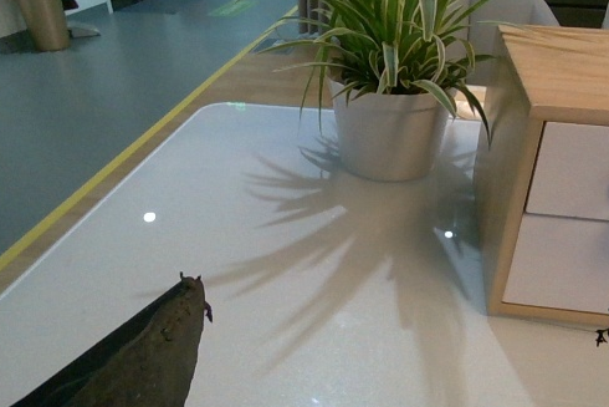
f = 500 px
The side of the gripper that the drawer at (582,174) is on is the right.
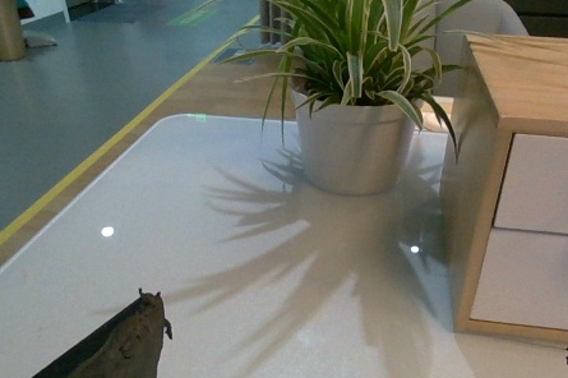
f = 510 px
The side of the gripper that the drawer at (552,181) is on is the right.
